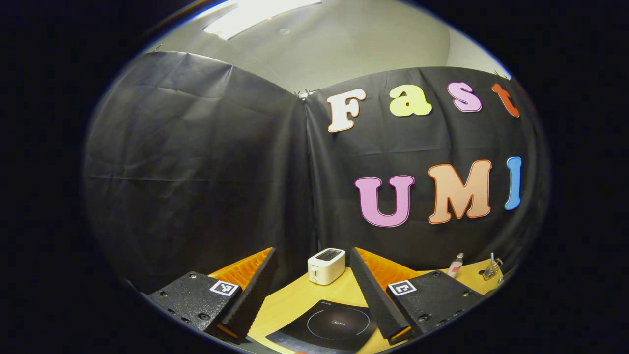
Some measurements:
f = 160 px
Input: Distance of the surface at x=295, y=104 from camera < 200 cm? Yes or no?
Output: Yes.
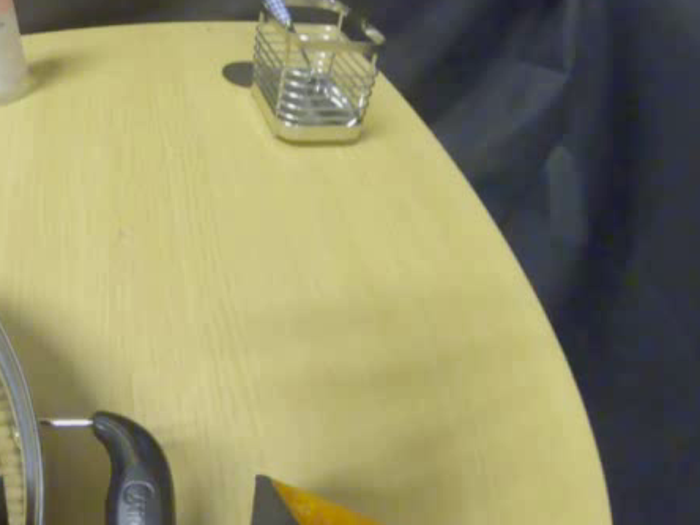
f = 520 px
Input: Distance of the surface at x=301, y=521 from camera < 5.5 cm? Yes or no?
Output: No.
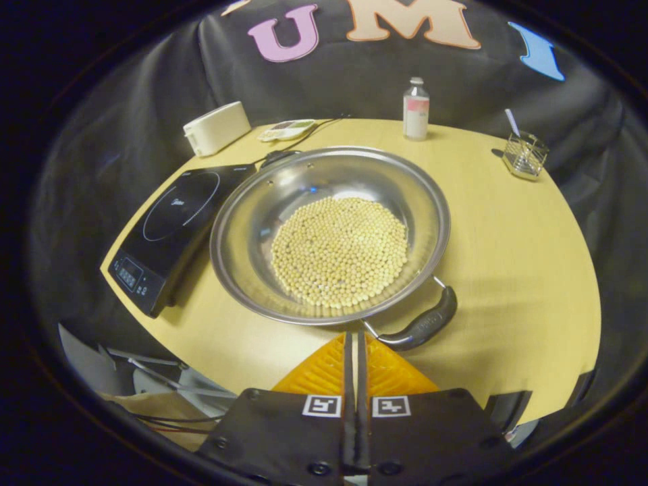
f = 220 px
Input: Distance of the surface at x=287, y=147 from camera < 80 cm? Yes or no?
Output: Yes.
